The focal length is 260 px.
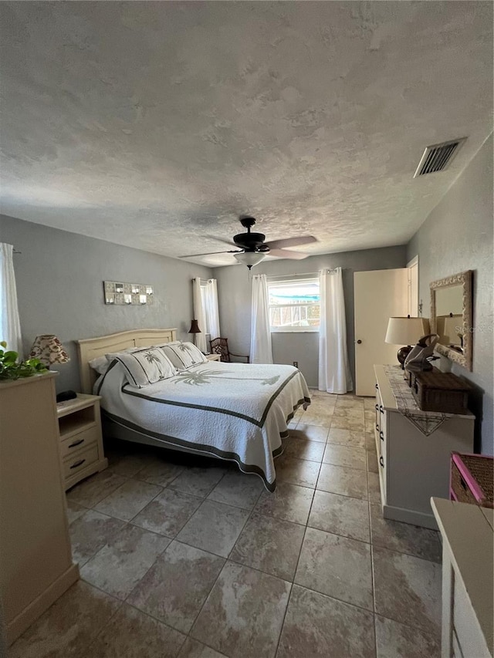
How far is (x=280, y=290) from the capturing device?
4992 mm

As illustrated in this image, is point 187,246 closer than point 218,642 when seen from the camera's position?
No

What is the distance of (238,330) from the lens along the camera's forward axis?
535 cm

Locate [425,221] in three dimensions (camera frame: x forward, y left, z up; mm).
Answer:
(2742, -1877, 1135)

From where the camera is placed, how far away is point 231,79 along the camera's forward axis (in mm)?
1012

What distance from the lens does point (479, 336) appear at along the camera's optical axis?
1544 millimetres

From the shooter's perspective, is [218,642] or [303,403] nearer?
[218,642]

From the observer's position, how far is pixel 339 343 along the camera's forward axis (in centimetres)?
438

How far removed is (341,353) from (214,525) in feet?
10.7

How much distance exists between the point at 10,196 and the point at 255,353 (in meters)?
3.93

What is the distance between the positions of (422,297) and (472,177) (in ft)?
4.94

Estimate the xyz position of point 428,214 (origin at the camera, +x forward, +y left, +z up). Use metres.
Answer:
(2.59, -1.80, 1.13)

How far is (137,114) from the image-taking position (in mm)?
1176

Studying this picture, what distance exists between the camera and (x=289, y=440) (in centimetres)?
296

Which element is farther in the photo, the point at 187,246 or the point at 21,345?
the point at 187,246

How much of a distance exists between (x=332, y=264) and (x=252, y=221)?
93.8 inches

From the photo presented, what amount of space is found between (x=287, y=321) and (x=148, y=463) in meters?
3.31

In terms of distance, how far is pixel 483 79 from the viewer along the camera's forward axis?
1.03m

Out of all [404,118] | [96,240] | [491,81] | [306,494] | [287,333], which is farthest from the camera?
[287,333]

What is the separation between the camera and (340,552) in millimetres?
1590

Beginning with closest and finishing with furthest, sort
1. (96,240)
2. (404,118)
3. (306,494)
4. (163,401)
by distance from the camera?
(404,118)
(306,494)
(163,401)
(96,240)

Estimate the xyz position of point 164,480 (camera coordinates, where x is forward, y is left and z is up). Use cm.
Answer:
(233, 74, -136)

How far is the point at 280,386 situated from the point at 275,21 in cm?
243
